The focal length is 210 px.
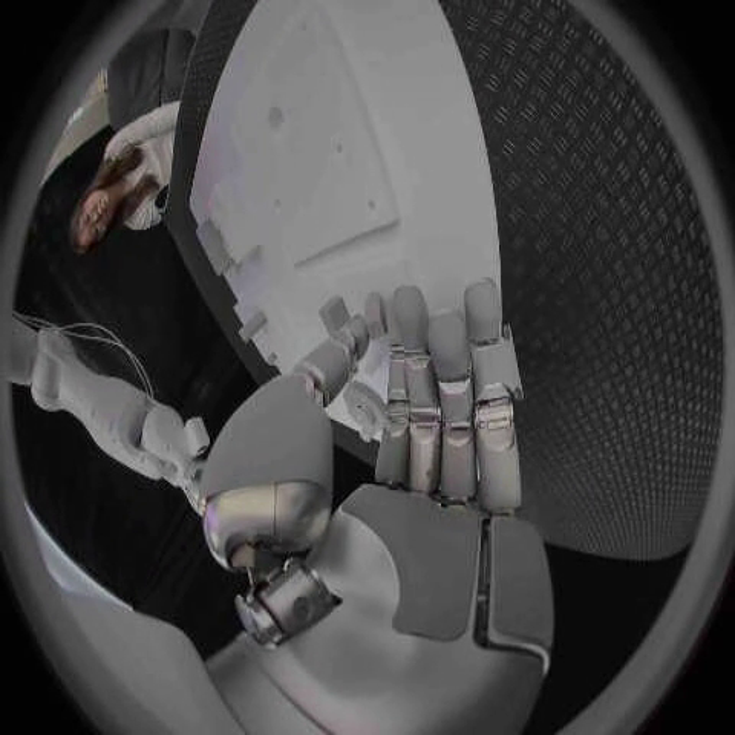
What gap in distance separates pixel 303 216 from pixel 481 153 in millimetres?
115

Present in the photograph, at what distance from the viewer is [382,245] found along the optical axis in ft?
0.39

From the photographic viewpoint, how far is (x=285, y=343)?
26.9cm

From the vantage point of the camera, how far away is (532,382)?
0.377ft

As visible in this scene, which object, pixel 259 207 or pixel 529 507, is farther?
pixel 529 507

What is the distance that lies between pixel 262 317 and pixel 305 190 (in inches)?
6.43

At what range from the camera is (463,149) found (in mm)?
66

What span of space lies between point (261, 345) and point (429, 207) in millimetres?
324

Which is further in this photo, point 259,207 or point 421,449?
point 259,207

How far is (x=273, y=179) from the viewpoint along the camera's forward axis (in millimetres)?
120

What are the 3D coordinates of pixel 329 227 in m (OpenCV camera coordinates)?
(-0.026, -0.073, 0.121)

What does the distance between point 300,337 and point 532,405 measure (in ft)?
0.79

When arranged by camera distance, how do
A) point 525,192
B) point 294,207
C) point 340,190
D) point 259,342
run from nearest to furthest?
point 525,192 → point 340,190 → point 294,207 → point 259,342

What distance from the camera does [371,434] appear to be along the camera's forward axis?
259 millimetres

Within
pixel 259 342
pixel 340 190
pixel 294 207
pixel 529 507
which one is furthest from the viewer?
pixel 259 342

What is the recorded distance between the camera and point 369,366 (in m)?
0.20

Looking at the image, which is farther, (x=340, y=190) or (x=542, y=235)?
(x=340, y=190)

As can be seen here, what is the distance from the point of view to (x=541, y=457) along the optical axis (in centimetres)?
14.2

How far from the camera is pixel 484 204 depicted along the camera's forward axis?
0.08 m

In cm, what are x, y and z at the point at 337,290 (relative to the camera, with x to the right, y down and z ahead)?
(-2.5, -4.8, 15.4)

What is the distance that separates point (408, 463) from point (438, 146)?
4.83 inches

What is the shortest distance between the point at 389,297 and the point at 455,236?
0.05 metres

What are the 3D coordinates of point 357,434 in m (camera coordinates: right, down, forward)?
(-0.023, 0.093, 0.356)
